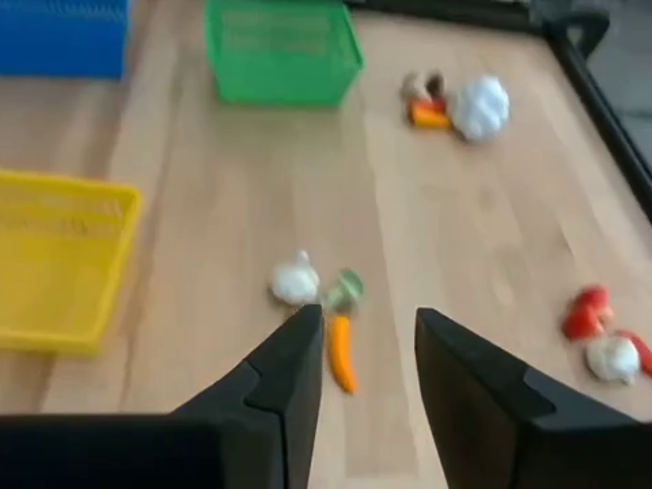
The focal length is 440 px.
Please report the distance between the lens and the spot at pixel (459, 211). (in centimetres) Close to 41.9 cm.
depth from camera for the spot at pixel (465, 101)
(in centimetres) Around 45.5 cm.
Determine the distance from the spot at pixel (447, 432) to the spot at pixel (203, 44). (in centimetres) About 51.5 cm apart.
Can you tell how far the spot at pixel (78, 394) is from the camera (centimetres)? 27.4 cm, roughly.
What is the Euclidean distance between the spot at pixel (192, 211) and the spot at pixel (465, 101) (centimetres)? About 29.7 cm apart.
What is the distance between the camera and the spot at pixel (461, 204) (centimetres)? It's roughly 42.5 cm from the lens.
